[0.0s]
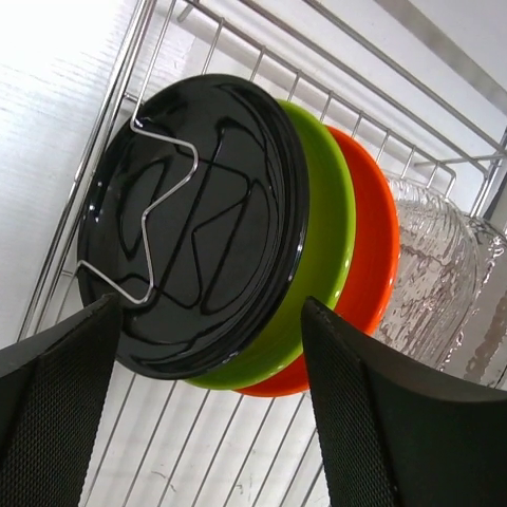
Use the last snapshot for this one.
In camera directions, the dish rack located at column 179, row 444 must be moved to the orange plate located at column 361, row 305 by 9.9 cm to the right, 13.1 cm up and 15.6 cm back.
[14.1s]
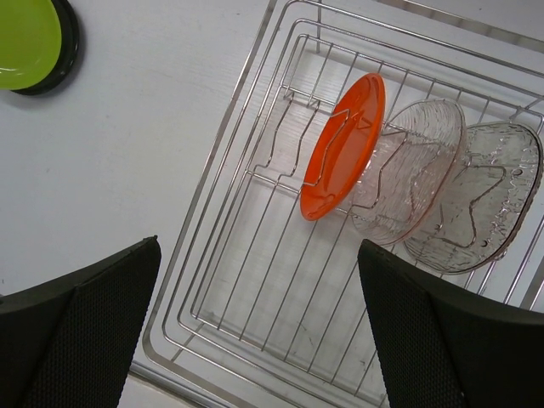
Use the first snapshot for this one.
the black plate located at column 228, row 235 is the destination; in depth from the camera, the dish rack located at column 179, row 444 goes closer
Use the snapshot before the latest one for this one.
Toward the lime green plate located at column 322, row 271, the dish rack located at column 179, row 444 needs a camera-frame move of 8.0 cm to the right, 14.7 cm up and 16.6 cm back.
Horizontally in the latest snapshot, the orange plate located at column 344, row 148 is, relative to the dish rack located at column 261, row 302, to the right.
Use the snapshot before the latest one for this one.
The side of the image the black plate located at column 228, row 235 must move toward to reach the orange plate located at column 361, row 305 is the right.
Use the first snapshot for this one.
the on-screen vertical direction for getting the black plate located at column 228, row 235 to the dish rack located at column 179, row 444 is down
